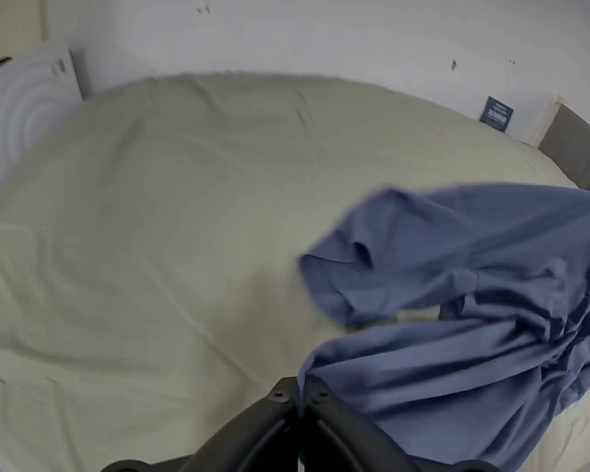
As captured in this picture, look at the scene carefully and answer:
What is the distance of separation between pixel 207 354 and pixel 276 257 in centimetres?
11.0

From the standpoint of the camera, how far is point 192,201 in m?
0.28

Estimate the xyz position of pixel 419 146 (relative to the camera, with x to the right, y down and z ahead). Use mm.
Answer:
(245, -186, 440)

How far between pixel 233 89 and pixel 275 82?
140 mm

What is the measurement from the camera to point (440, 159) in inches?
16.58

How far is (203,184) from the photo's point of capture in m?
0.30

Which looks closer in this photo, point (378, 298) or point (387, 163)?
point (378, 298)

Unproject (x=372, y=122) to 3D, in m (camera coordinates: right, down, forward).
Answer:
(0.163, -0.250, 0.491)

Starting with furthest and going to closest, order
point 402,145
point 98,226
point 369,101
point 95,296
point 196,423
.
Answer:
point 369,101 → point 402,145 → point 98,226 → point 95,296 → point 196,423

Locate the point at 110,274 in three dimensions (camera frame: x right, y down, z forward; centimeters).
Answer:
(-19.4, 3.3, 21.2)

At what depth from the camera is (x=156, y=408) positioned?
0.456 feet

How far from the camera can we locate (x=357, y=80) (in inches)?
33.65

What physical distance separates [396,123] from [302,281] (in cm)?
48.0

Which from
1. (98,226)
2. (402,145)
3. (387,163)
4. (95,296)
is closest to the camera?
(95,296)

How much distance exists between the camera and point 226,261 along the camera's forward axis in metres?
0.23

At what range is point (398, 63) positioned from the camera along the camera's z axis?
2.573ft

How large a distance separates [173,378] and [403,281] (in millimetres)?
219

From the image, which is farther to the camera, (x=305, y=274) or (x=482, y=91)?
(x=482, y=91)

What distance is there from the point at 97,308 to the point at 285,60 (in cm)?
99.5

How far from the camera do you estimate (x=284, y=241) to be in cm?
25.1

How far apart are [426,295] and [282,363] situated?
0.488 feet

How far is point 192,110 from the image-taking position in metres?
0.48
